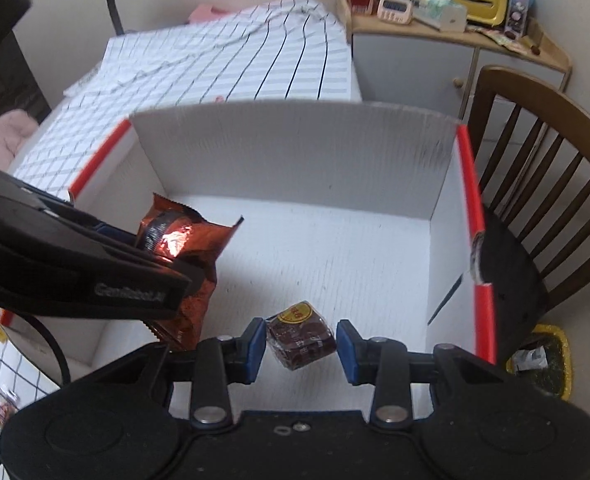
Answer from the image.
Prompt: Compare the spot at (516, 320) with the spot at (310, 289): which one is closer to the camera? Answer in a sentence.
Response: The spot at (310, 289) is nearer.

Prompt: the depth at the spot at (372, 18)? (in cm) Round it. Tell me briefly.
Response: Roughly 57 centimetres.

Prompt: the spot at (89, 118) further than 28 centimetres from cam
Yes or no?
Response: Yes

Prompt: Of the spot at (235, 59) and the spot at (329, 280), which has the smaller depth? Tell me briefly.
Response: Closer: the spot at (329, 280)

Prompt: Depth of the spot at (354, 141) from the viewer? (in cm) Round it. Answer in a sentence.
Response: It's about 22 centimetres away.

